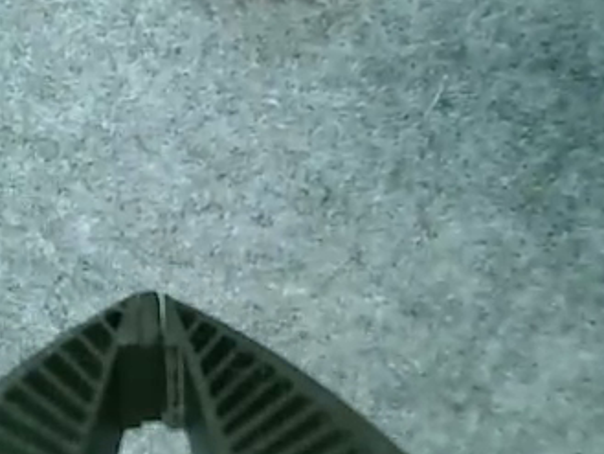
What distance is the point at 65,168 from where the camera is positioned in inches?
8.28

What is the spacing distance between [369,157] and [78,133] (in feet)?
0.244

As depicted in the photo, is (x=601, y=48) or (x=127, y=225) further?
(x=127, y=225)

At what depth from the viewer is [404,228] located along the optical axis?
0.204 meters

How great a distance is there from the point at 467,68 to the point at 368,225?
0.043m

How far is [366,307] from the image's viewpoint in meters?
0.210

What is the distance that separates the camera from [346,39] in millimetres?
194

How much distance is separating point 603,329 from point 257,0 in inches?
4.38

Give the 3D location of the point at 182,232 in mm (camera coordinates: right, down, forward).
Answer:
(-31, 2, 211)

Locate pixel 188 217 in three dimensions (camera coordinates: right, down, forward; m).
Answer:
(-0.029, -0.002, 0.210)

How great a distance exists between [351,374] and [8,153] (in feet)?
0.347

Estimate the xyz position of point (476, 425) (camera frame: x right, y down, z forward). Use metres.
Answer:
(0.042, 0.049, 0.214)

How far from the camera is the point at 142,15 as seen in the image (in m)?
0.198

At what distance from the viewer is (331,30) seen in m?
0.194

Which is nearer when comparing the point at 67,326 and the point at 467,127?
the point at 467,127

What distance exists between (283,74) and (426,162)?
40 millimetres

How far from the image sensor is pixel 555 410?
8.25 inches

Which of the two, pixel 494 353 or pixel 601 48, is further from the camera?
pixel 494 353

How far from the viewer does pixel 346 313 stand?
0.691ft

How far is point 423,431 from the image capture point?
0.710 feet

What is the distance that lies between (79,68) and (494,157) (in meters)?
0.103
